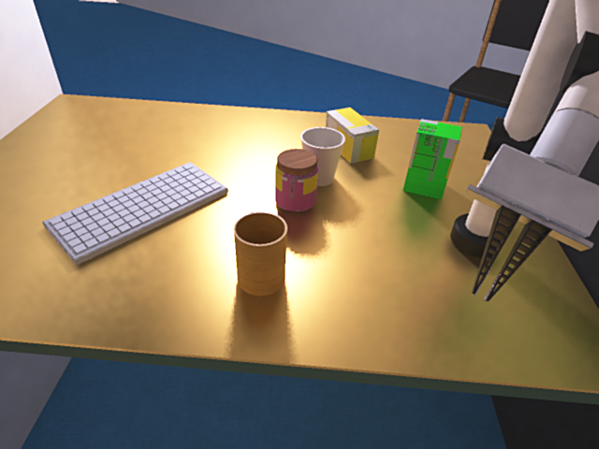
### How much further from the camera does the surface at (279, 142) appear to be than the keyboard @ (132, 211)?
A: 4.5 cm
B: 14.3 cm
C: 8.0 cm
D: 25.4 cm
D

### Answer this for the image: the cup @ (324, 154) closer to the camera than the surface at (496, 414)?
A: Yes
B: No
A

### distance camera the mug @ (260, 259)
A: 95.6 cm
B: 58.9 cm
B

